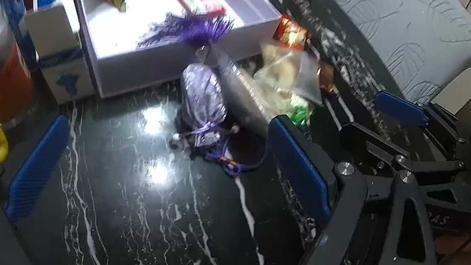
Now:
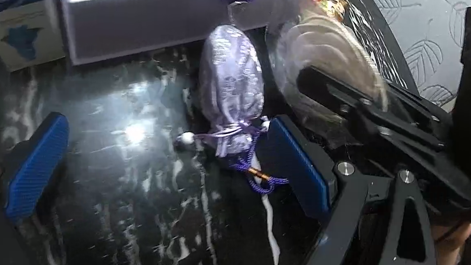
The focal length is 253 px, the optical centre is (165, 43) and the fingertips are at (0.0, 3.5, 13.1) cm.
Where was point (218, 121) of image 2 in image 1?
[194, 124]
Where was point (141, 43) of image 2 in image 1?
[145, 81]
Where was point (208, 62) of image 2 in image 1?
[183, 88]
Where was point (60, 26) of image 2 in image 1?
[91, 74]
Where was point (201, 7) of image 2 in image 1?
[180, 54]
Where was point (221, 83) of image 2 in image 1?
[191, 100]
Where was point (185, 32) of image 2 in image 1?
[173, 72]
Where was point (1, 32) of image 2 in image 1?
[55, 77]
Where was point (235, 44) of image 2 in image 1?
[198, 75]
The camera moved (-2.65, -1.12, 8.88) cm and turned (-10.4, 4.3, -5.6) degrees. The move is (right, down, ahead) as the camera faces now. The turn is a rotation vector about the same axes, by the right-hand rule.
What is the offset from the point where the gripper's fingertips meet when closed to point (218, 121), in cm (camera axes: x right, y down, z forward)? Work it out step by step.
Same point in image 1: (194, 124)
Lens distortion: small
Corrected for the turn = (194, 124) rotated by (10.4, -4.3, 5.6) degrees = (169, 77)
Shift in x = 169 - 218 = -49 px
Pixels from centre = 169 - 165 = 4 px
Depth = (focal length * move right - pixels from centre * move ahead) / shift = (253 * (-2.65) - 4 * 8.88) / (-49) = (-670.45 - 35.52) / (-49) = -705.97 / (-49) = 14.4 cm
Right of the camera ≈ 3.2 cm
Down from the camera ≈ 4.7 cm
From the fingertips = (right, down, depth) - fingertips = (3.2, 4.7, 14.4) - (0.0, 3.5, 13.1) = (3.2, 1.2, 1.3) cm
Is that point where the fingertips would close? maybe
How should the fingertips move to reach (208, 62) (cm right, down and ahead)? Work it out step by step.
Same point in image 1: (183, 88)
Lens distortion: small
Corrected for the turn = (183, 88) rotated by (10.4, -4.3, 5.6) degrees = (162, 42)
Shift in x = 162 - 208 = -46 px
Pixels from centre = 162 - 165 = -3 px
Depth = (focal length * move right - pixels from centre * move ahead) / shift = (253 * (-2.65) - (-3) * 8.88) / (-46) = (-670.45 - (-26.64)) / (-46) = -643.81 / (-46) = 14.0 cm
Right of the camera = (x - centre x) * depth / focal length = (208 - 165) * 14.0 / 253 = 2.4 cm
Down from the camera = (y - centre y) * depth / focal length = (62 - 43) * 14.0 / 253 = 1.1 cm
From the fingertips = (right, down, depth) - fingertips = (2.4, 1.1, 14.0) - (0.0, 3.5, 13.1) = (2.4, -2.4, 0.9) cm
Is that point where the fingertips would close? no
